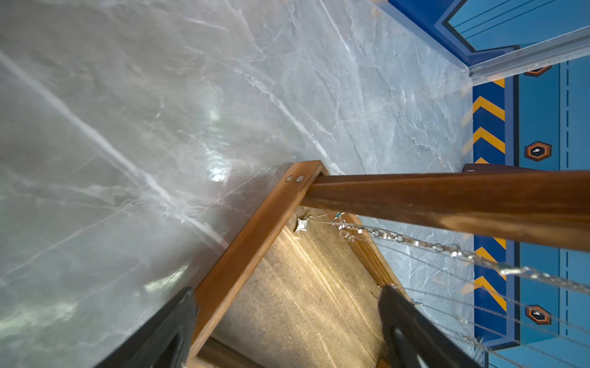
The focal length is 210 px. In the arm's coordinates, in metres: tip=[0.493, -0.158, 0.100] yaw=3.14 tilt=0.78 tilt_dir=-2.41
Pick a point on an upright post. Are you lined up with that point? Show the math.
Upright post: at (447, 197)
Spot straight below the gripper: (245, 265)
Error right in the image ≈ 0.046 m
Error up in the image ≈ 0.044 m
Image right, in the arm's axes = (cos(yaw), sin(yaw)) = (cos(3.14), sin(3.14)) = (-1.000, 0.002)
Image up, in the arm's axes = (-sin(yaw), cos(yaw)) = (-0.002, -1.000)
Move = error right × image right + error up × image up = 0.046 × (-1.000, 0.002) + 0.044 × (-0.002, -1.000) = (-0.046, -0.044) m
Goal = tip + move = (0.493, -0.158) + (-0.046, -0.044) = (0.447, -0.202) m
Distance to move = √((-0.046)² + (-0.044)²) = 0.064 m
Lined up (within 0.02 m)? 0.064 ≥ 0.02, so no
